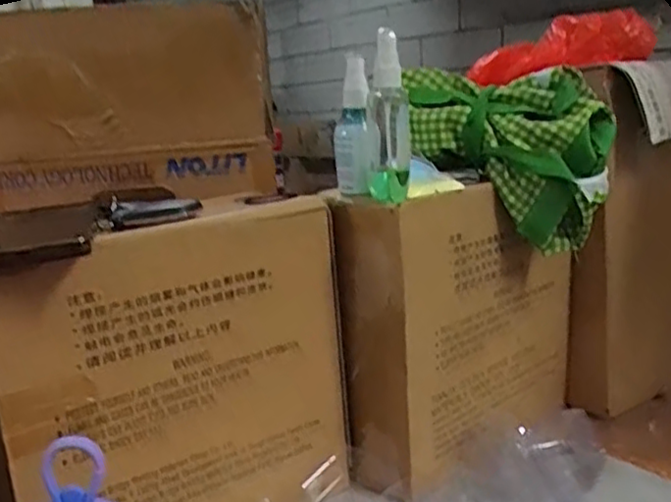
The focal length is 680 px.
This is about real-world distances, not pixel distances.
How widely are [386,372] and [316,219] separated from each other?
0.150 meters

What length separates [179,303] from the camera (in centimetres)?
51.0

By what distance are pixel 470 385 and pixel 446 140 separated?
0.238m

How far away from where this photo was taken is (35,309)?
1.474 feet

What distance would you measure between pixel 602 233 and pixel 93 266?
0.513m

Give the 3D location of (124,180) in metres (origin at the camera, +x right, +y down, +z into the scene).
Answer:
(-0.234, -0.078, 0.750)

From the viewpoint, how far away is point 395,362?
1.946 feet

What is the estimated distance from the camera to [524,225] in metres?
0.630

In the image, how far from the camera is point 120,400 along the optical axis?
0.494 meters

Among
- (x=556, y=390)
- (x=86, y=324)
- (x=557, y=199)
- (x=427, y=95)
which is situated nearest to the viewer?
(x=86, y=324)

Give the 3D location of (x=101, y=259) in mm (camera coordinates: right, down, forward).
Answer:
(-158, 6, 458)

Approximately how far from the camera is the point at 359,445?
63.1 cm

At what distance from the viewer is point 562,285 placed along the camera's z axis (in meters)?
0.733

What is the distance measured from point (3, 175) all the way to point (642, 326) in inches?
29.14

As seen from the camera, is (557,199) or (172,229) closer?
(172,229)

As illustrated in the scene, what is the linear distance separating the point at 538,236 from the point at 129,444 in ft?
1.304

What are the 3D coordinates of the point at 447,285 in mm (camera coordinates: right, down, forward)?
(99, 31, 598)

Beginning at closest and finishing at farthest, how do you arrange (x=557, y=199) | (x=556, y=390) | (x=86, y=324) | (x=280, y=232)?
(x=86, y=324) → (x=280, y=232) → (x=557, y=199) → (x=556, y=390)

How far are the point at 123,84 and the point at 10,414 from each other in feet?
1.164

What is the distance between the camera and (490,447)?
0.671 meters

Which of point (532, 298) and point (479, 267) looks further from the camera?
point (532, 298)

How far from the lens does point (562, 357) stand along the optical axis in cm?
76.0

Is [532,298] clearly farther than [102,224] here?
Yes
